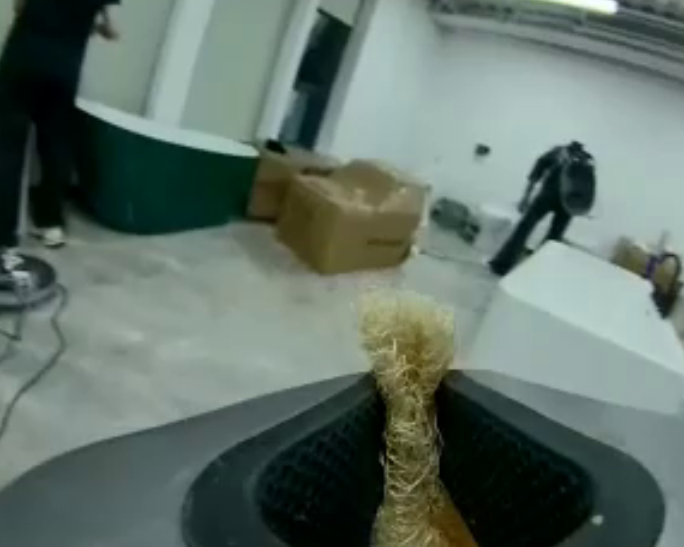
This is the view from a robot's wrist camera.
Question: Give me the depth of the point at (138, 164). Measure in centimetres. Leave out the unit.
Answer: 177.5

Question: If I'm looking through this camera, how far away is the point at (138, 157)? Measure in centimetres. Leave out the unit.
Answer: 174.6

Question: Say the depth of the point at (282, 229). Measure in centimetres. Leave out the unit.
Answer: 252.3

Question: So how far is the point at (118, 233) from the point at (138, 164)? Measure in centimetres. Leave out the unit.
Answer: 42.6

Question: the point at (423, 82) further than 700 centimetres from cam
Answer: No.

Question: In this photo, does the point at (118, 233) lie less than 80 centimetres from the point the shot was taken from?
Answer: No.

